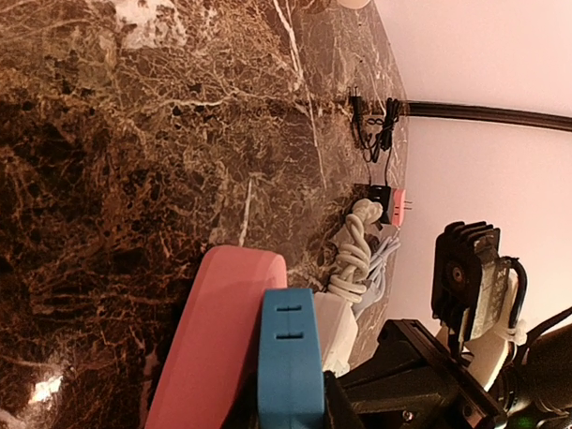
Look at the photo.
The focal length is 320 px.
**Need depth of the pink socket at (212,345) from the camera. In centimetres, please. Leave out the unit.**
10.0

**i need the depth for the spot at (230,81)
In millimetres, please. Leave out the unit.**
136

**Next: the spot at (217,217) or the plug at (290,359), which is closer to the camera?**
plug at (290,359)

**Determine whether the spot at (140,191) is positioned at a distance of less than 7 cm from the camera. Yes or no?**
No.

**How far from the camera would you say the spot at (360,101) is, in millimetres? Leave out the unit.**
314

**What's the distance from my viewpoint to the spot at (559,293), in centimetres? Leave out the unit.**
58.2

